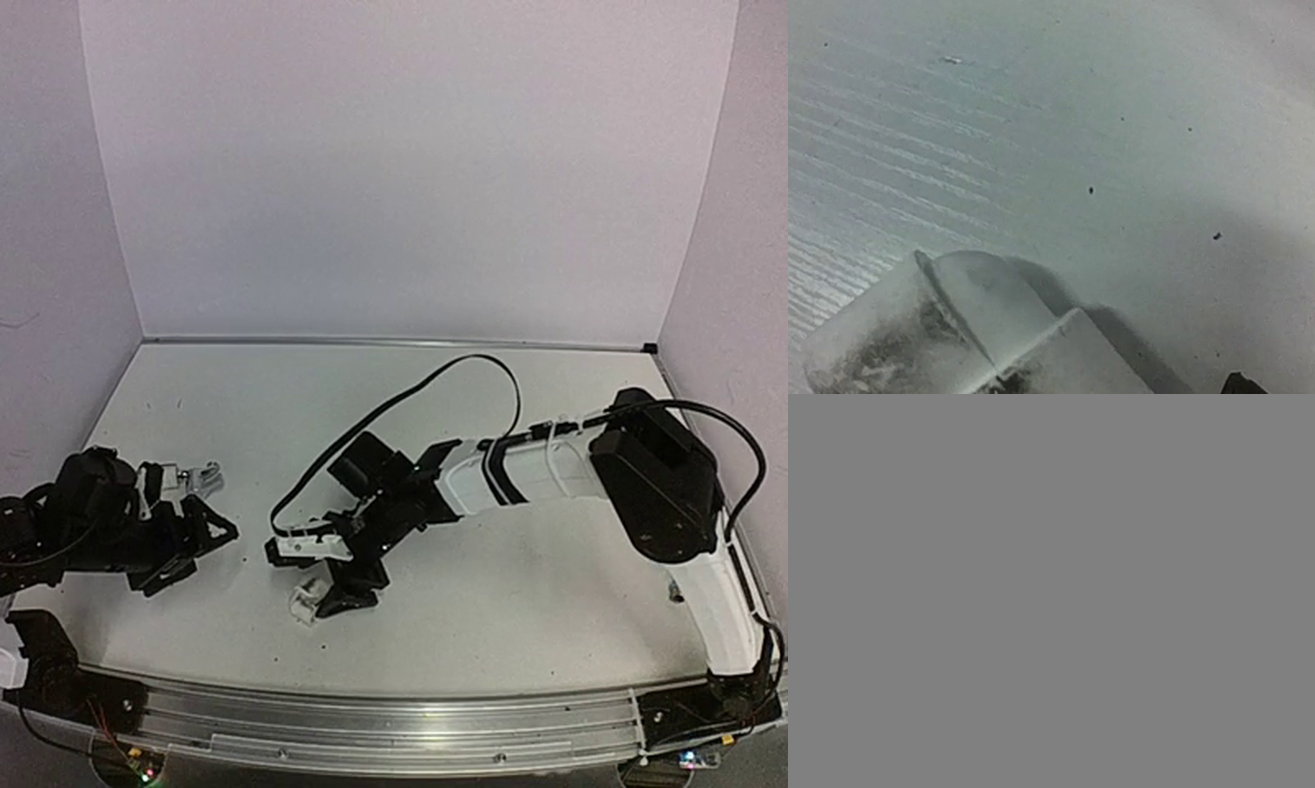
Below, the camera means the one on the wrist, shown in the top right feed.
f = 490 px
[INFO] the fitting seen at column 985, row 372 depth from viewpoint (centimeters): 8
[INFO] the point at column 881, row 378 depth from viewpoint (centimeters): 8
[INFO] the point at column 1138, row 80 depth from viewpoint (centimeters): 13
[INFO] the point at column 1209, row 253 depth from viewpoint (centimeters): 12
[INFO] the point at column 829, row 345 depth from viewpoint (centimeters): 8
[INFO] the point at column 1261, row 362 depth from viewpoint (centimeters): 11
